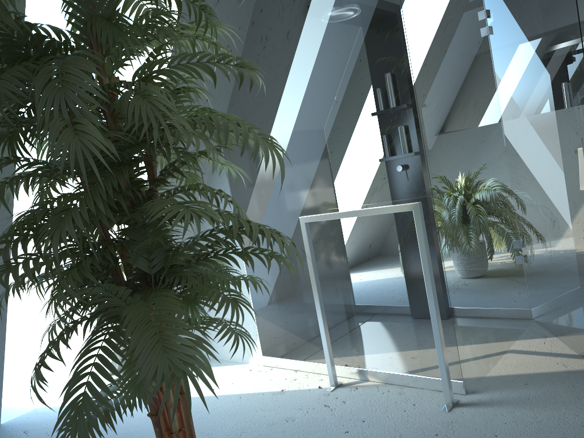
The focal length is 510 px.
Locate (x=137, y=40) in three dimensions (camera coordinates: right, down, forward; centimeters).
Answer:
(-41, -48, 134)

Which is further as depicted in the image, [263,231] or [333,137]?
[333,137]

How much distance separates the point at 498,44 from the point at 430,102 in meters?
0.52

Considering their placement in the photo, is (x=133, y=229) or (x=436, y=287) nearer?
(x=133, y=229)

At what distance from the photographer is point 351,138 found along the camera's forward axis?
2.32 m

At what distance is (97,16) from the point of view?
135 centimetres

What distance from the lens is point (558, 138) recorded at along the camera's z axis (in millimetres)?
2171

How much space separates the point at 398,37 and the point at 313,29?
1.47 feet

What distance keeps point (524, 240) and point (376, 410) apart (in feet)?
4.37

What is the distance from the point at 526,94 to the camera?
2.43 m

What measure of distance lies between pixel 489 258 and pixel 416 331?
1011 millimetres

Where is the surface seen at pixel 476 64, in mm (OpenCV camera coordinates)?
(1050, -881, 2879)

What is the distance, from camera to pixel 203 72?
2553 millimetres

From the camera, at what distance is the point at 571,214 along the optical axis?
7.12 ft

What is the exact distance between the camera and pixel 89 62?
1.13 m

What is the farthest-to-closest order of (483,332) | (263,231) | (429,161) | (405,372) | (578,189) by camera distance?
(429,161) → (483,332) → (405,372) → (578,189) → (263,231)

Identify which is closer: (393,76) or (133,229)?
(133,229)

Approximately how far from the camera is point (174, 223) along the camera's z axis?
3.51ft

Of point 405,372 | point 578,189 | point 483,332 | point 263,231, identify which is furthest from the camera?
point 483,332

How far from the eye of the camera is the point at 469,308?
316 cm

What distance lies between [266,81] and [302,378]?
5.13 ft

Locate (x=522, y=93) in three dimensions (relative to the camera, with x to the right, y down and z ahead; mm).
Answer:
(1128, -612, 2474)

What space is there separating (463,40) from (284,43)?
1.12 metres
